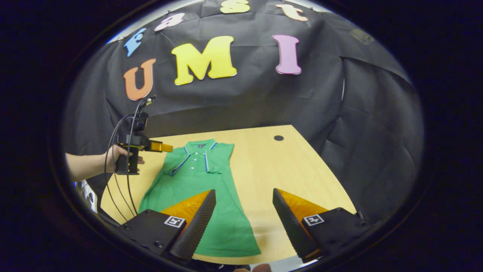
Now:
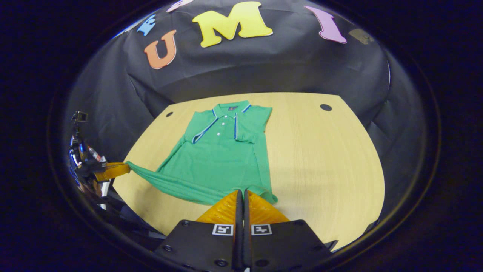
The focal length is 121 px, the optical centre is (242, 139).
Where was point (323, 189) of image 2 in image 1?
hidden
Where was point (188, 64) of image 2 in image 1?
[162, 100]
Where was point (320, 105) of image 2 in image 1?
[274, 137]
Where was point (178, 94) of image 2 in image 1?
[151, 130]
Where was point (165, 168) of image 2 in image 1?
[150, 196]
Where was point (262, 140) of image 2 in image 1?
[228, 171]
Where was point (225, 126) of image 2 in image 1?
[197, 161]
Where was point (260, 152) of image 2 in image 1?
[228, 180]
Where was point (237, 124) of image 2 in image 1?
[207, 159]
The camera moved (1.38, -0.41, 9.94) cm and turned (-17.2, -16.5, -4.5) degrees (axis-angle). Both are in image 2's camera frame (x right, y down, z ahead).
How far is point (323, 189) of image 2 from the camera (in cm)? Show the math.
Same point in image 1: hidden, so can't triangulate
Estimated depth ≈ 21.1 cm
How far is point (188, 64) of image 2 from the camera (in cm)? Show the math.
Same point in image 1: (162, 100)
Lens distortion: too large to triangulate
Estimated depth ≈ 49.1 cm
